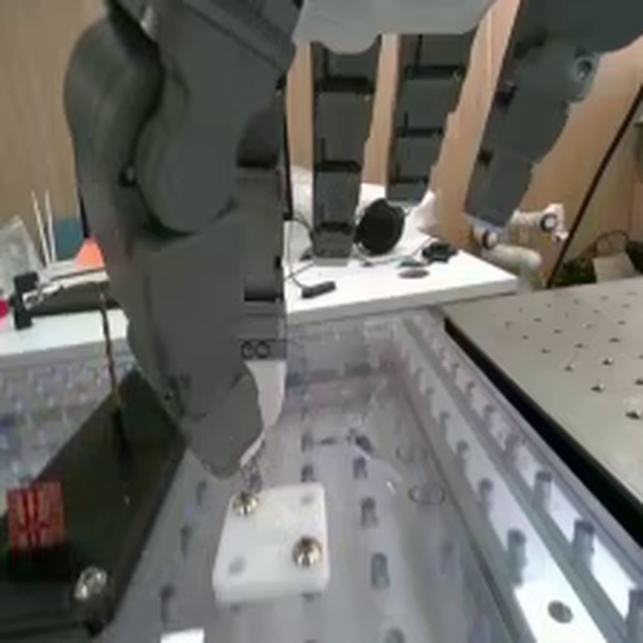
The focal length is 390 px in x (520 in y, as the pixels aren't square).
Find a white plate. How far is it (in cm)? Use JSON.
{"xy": [259, 572], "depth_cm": 19.0}
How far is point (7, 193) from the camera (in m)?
2.517
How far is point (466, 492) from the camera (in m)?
0.224
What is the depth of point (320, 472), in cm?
26.1
